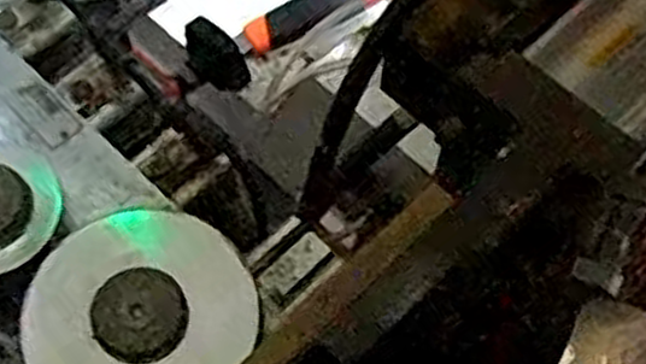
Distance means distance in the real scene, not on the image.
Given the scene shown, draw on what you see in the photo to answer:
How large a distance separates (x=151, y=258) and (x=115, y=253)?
0.052 feet

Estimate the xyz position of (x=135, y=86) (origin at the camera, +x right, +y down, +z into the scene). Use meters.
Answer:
(-0.108, -0.055, 0.530)

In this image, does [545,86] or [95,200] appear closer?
[545,86]

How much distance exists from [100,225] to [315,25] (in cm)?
41.9

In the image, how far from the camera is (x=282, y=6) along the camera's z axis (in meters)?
0.778

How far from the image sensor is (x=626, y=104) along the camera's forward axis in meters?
0.426

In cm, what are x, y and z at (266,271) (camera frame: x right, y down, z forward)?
(-2.9, 4.6, 47.7)

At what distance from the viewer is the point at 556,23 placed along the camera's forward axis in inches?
17.50

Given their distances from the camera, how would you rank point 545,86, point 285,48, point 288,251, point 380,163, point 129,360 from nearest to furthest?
1. point 129,360
2. point 545,86
3. point 288,251
4. point 380,163
5. point 285,48

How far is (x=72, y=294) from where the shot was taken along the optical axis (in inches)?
14.77

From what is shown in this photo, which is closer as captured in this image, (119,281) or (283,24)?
(119,281)

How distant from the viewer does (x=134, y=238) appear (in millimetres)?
387

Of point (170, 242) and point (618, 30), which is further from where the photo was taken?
point (618, 30)

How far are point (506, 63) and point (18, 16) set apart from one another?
292 millimetres

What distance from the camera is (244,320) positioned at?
371 mm

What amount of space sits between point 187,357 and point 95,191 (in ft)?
0.507

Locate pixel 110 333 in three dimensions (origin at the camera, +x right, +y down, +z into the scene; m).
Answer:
(-0.086, 0.061, 0.367)

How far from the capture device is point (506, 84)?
430 mm

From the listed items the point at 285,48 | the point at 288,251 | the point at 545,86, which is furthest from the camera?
the point at 285,48

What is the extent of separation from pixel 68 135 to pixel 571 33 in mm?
266

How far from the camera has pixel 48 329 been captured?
0.368 meters

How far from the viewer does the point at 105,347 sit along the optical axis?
36.5 centimetres

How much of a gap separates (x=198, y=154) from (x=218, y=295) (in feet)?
0.493
